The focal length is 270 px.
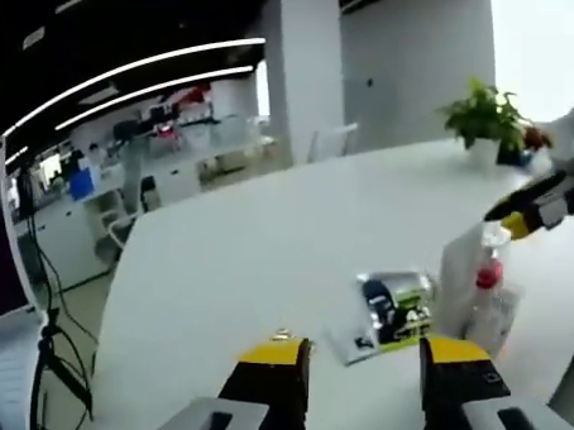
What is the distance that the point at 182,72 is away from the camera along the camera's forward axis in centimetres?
432.1

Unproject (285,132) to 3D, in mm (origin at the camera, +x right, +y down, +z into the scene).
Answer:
(-46, -882, 2790)

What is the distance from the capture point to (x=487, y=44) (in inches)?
59.43

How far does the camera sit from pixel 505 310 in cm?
16.1

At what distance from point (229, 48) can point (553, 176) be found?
17.801 feet

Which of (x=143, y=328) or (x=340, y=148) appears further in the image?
(x=340, y=148)

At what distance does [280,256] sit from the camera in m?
0.534

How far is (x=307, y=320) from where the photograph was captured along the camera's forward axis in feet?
1.169

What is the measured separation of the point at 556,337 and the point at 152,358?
575mm

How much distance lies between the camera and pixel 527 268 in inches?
12.33

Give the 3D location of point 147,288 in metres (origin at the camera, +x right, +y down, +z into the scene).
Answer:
(-0.310, 0.149, 0.506)

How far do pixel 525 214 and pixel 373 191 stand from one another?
1.902ft

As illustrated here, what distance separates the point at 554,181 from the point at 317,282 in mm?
382

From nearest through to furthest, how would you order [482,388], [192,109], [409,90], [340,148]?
[482,388] < [340,148] < [409,90] < [192,109]

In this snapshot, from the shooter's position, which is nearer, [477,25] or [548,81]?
[548,81]

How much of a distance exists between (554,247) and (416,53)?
2.716 metres

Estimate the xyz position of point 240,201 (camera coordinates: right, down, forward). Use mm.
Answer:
(-158, -45, 902)

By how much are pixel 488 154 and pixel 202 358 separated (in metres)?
1.113

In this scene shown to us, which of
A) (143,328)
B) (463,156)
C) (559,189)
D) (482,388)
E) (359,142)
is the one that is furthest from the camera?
(359,142)

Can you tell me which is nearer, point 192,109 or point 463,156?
point 463,156

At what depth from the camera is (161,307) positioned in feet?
1.441

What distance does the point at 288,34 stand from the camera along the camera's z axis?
227.0cm

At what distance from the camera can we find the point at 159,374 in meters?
0.299
